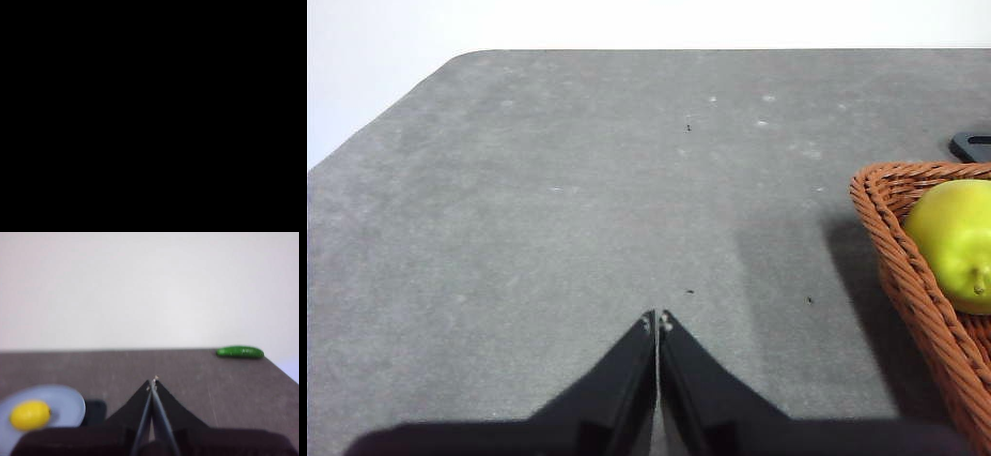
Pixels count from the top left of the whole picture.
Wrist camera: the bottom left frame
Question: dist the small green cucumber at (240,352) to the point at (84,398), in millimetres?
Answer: approx 550 millimetres

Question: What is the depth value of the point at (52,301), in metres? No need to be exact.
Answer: 0.74 metres.

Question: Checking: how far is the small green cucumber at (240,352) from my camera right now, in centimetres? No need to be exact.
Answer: About 78 centimetres from the camera.

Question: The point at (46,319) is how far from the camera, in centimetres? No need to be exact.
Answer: It's 76 centimetres away.

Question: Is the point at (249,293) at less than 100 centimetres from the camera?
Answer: yep

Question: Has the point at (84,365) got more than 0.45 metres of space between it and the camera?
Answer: yep

